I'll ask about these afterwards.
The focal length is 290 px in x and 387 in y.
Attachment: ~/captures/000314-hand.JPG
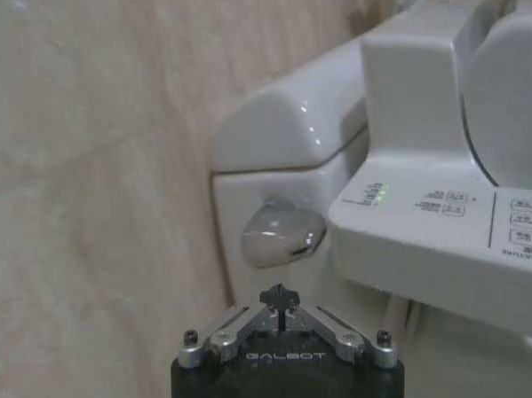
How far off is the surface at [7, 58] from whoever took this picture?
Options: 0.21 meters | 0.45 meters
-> 0.21 meters
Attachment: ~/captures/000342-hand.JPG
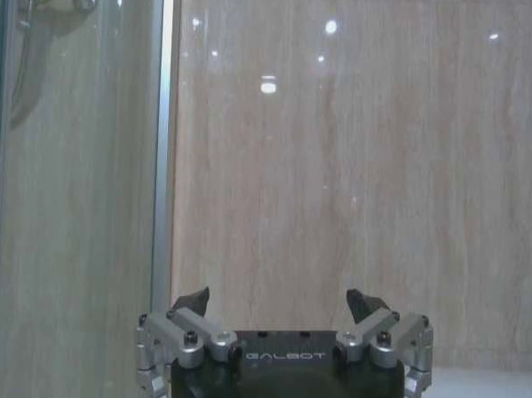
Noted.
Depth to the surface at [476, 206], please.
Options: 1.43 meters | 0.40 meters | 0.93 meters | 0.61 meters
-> 0.61 meters
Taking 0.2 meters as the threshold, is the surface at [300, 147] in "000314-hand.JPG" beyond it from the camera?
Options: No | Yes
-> Yes
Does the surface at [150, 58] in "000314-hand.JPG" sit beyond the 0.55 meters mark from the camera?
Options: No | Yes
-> No
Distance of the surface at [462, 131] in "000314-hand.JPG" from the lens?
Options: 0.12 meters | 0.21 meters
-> 0.21 meters
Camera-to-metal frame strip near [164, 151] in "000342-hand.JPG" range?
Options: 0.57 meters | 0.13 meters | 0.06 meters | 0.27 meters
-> 0.57 meters
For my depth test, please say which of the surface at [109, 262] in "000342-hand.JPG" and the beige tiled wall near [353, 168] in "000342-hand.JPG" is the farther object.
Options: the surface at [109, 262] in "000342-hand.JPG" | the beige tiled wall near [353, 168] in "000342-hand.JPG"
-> the beige tiled wall near [353, 168] in "000342-hand.JPG"
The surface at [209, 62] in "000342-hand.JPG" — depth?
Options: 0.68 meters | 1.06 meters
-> 0.68 meters
